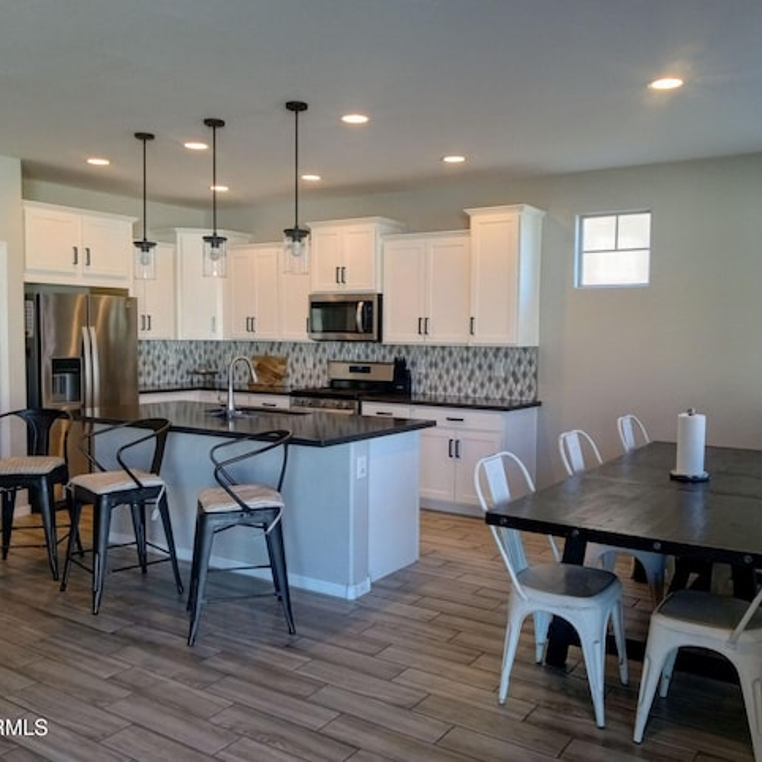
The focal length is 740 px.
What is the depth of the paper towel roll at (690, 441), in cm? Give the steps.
Edges: (690, 409), (690, 480)
Real size ≈ 32.9 cm
Apparent size = 480 - 409 = 71 px
Depth = focal length × real size / apparent size = 740 × 32.9 / 71 = 342.9 cm
